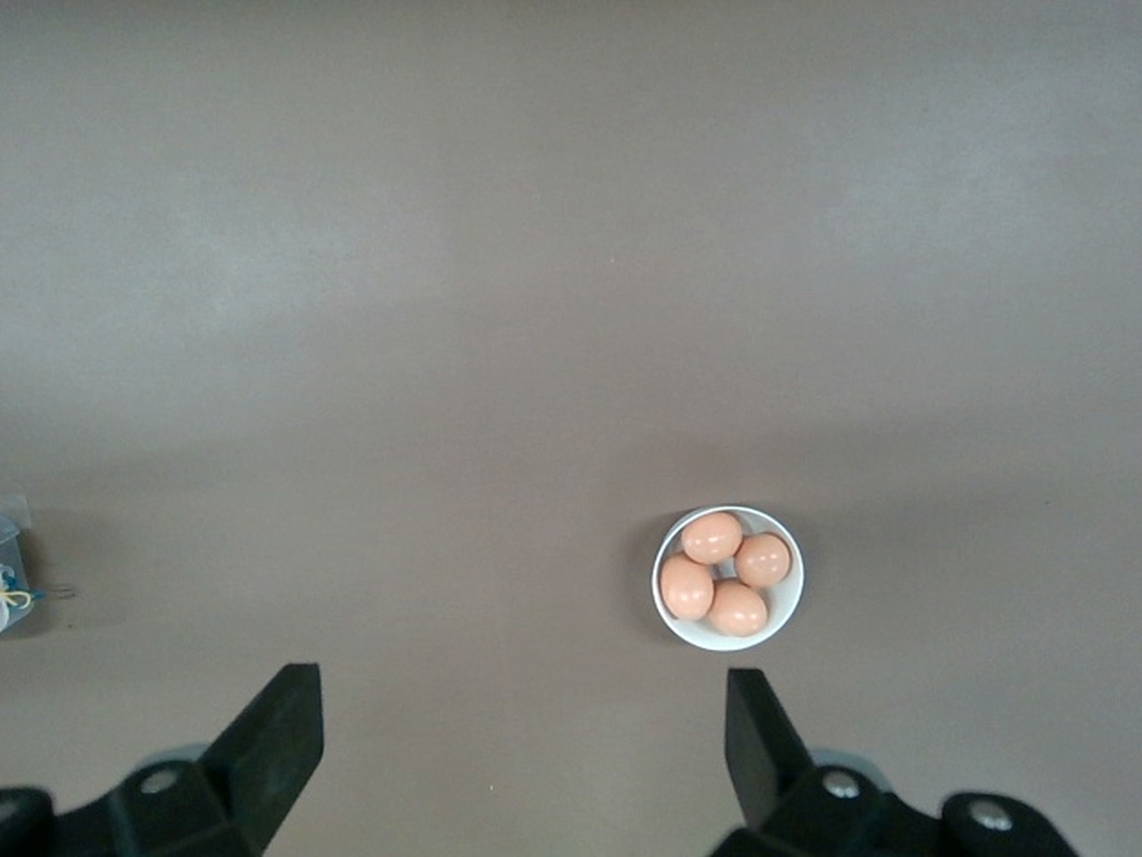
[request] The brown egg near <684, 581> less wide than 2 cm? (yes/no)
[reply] No
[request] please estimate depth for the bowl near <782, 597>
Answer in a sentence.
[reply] The bowl near <782, 597> sits about 54.2 cm away.
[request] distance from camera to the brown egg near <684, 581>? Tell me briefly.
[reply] 53.3 cm.
